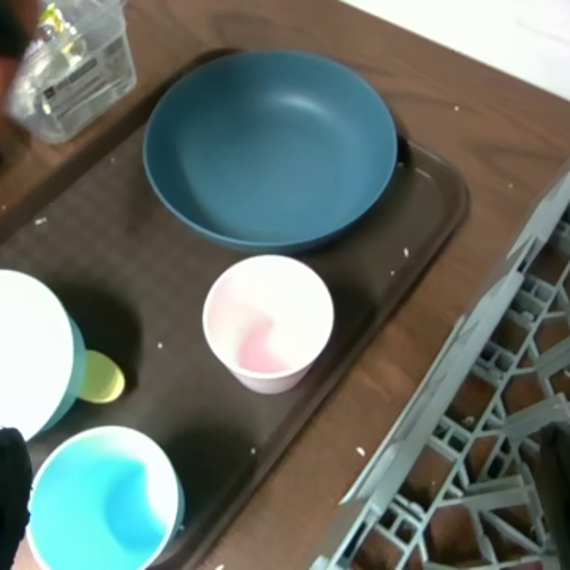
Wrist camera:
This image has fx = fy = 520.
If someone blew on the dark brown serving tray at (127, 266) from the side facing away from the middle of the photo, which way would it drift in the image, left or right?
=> Right.
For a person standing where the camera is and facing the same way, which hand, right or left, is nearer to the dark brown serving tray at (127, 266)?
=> Left.
